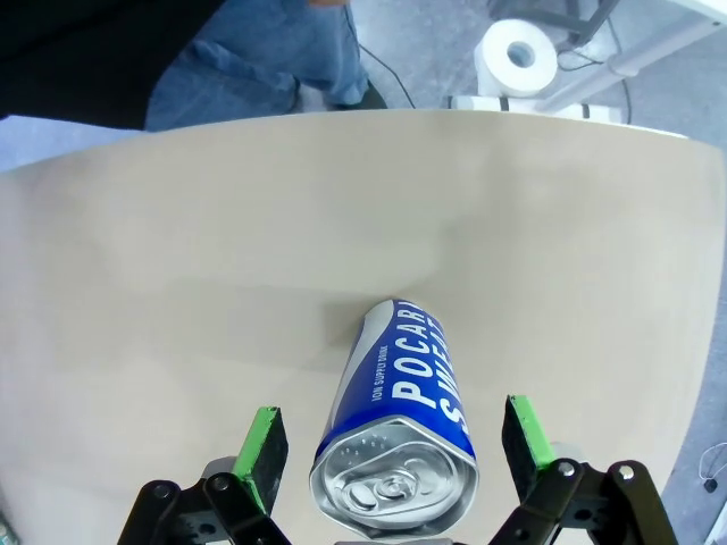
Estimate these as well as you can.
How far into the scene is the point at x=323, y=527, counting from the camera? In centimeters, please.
26.3 centimeters
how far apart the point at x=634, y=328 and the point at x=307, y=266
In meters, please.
0.211 meters
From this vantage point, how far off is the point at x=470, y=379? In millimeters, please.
245 millimeters
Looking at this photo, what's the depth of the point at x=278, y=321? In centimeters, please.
23.2 centimeters
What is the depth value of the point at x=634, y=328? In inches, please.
9.1 inches
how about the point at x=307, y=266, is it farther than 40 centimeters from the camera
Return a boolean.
false
